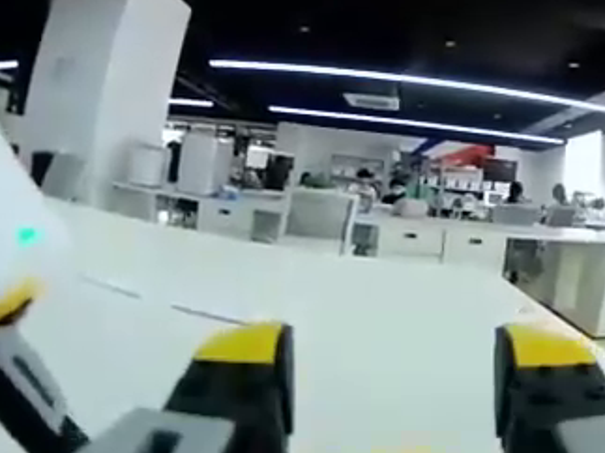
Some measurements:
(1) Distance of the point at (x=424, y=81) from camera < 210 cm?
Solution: nope
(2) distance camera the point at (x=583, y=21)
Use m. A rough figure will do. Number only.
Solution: 2.52
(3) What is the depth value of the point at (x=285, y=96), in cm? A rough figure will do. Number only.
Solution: 474
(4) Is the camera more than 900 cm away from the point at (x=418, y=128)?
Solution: nope
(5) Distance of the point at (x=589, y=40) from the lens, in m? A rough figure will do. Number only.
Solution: 2.78
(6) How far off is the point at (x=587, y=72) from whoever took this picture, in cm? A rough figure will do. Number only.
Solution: 338
